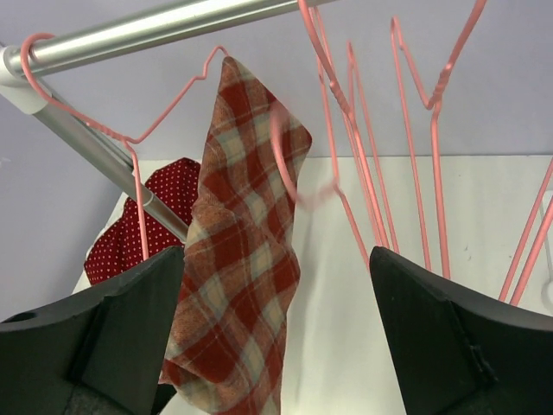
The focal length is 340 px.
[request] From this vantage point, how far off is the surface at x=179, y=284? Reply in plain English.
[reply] Roughly 14.4 cm.
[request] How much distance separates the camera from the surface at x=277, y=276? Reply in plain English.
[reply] Estimated at 50.7 cm.
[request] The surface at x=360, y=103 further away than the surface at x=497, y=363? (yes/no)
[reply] yes
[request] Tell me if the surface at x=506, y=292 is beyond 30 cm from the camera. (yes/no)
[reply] yes
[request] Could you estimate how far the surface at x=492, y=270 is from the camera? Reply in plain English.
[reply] 56.1 cm, roughly.
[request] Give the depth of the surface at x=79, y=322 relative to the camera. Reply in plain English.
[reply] Approximately 7.3 cm.
